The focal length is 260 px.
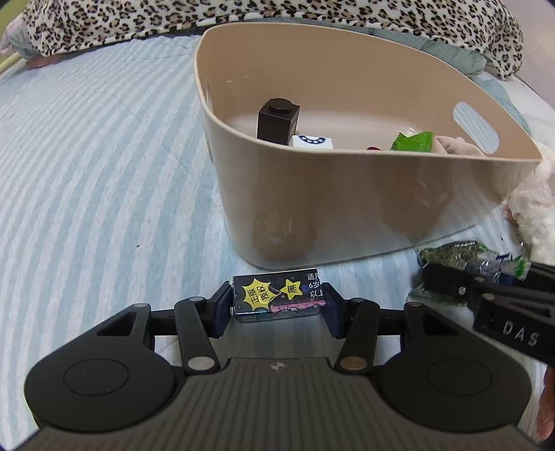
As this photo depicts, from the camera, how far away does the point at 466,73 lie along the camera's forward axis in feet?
1.642

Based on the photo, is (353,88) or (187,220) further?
(353,88)

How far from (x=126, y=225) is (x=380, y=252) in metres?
0.192

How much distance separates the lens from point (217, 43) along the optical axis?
0.176 m

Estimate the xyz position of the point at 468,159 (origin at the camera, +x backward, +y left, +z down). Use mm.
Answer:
(-91, -86, -30)

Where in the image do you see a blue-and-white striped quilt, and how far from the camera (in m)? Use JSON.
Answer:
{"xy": [103, 180], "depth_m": 0.192}

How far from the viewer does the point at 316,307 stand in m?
0.133

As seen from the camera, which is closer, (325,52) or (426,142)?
(426,142)

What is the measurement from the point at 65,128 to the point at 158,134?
0.152 meters

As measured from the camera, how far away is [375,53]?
0.750 feet

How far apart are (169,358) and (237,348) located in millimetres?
42

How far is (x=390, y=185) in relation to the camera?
9.9cm

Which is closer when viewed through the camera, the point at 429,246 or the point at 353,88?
the point at 429,246

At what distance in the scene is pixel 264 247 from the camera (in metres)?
0.142

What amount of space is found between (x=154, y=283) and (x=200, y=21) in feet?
1.735

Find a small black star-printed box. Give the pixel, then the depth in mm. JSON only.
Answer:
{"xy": [279, 295], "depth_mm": 133}

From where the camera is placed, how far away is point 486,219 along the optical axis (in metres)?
0.229

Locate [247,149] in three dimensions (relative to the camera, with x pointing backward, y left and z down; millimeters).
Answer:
(-83, 10, -25)

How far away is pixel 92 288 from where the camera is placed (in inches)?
5.64
